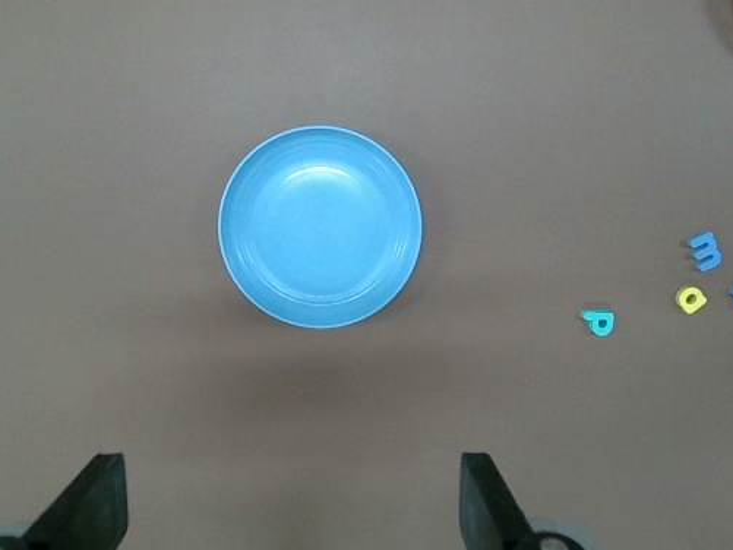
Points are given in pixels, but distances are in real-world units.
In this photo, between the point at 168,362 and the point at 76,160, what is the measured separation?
226 millimetres

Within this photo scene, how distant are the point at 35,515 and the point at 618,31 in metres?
0.787

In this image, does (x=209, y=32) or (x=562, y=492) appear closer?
(x=209, y=32)

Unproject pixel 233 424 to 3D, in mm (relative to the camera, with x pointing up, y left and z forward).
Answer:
(-160, 143, 602)

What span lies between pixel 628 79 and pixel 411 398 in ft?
1.269

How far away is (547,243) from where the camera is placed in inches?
23.14

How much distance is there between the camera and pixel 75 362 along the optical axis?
0.580 metres

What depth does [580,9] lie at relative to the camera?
21.52 inches

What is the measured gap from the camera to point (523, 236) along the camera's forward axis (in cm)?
58.5

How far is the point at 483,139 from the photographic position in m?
0.564

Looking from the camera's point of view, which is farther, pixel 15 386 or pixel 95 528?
pixel 15 386

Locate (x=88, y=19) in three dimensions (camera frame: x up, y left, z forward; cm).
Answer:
(24.7, 26.9, 51.9)

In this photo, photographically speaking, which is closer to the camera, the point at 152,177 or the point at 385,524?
the point at 152,177

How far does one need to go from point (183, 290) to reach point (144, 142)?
0.153m

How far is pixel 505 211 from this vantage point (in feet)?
1.900

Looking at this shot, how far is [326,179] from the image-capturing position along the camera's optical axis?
0.555 metres

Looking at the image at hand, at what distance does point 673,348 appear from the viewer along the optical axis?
2.024ft
